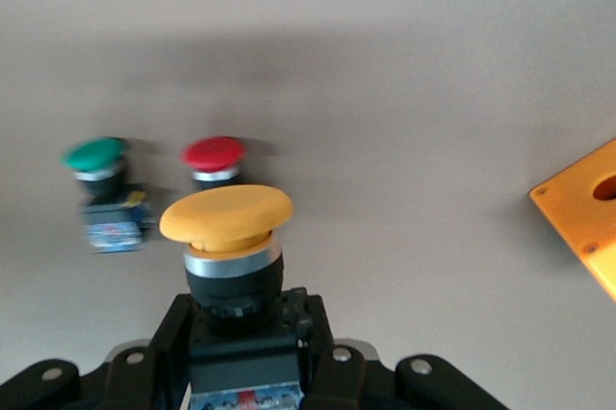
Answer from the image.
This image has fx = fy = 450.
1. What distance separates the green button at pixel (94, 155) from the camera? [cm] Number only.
29.6
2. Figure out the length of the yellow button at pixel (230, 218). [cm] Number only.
3.8
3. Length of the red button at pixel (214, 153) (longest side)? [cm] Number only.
3.9
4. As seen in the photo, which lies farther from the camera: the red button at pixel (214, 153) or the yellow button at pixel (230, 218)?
red button
